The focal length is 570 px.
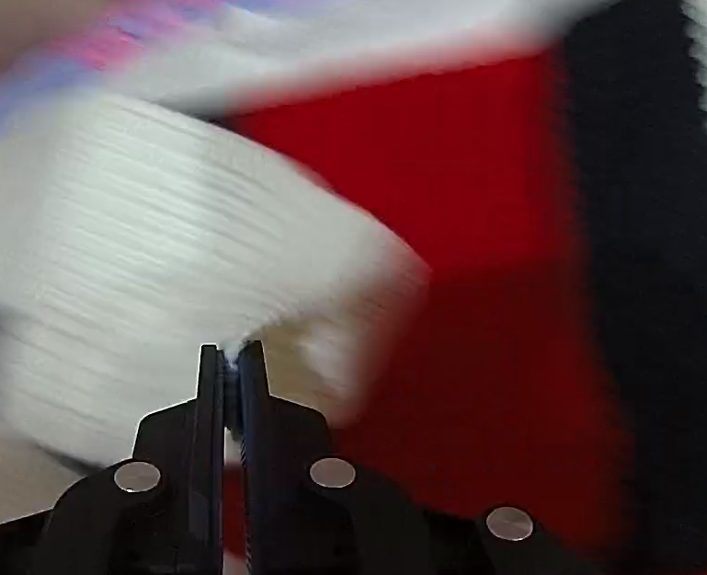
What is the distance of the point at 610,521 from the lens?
11.3 cm

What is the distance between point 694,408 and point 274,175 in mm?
130

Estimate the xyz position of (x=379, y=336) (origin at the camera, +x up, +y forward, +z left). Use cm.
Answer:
(-1.3, 15.1, -0.7)

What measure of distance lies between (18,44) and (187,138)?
0.893ft

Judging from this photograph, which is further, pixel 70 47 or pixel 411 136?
pixel 70 47

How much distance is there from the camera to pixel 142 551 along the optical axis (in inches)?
2.69

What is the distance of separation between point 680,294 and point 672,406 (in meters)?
0.025

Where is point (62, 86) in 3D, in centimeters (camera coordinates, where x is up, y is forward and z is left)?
(11.8, 29.0, 16.9)

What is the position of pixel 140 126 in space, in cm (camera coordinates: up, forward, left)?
(5.4, 17.7, 7.1)

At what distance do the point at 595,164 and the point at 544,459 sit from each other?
7.7cm

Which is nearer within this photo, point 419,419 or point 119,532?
point 119,532

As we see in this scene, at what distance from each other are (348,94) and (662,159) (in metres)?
0.104

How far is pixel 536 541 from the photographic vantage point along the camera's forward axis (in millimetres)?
73

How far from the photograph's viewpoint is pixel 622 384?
12.3cm

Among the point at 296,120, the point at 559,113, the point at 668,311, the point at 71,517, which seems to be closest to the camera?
the point at 71,517

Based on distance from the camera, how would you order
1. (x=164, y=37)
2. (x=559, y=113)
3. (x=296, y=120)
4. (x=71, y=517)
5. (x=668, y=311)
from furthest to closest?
(x=164, y=37), (x=296, y=120), (x=559, y=113), (x=668, y=311), (x=71, y=517)

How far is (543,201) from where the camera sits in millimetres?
148

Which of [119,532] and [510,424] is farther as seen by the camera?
[510,424]

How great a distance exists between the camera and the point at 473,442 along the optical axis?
0.134m

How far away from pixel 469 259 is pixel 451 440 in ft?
0.153

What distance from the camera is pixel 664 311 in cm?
12.2

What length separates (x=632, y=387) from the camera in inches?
4.79

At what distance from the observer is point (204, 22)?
255mm
